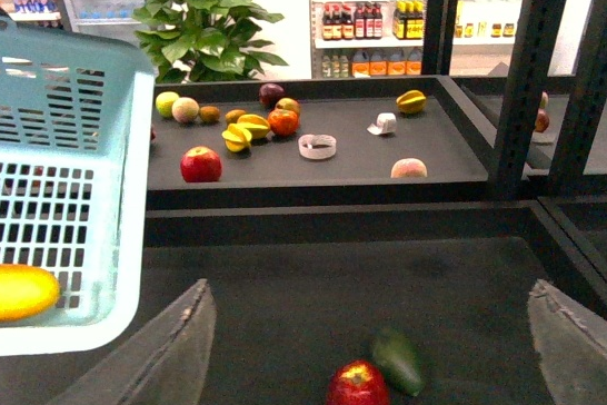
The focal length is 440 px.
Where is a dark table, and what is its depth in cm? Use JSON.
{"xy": [281, 279], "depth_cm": 76.0}
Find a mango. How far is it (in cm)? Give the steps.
Pixel: (8, 292)
Edge pixels: (15, 264), (15, 320)
Size in pixels = 320 − 264 = 56 px
Physical size ≈ 5.5 cm
Depth = focal length × physical size / size in pixels = 440 × 5.5 / 56 = 43.2 cm
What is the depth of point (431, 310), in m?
0.691
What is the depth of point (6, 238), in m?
0.480
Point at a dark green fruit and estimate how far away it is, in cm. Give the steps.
Pixel: (397, 361)
Edge pixels: (378, 332), (421, 392)
Size in pixels = √((421 − 378)² + (392 − 332)²) = 74 px
Physical size ≈ 9.0 cm
Depth = focal length × physical size / size in pixels = 440 × 9.0 / 74 = 53.5 cm
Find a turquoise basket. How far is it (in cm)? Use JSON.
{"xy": [108, 198], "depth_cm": 54.8}
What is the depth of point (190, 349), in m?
0.084
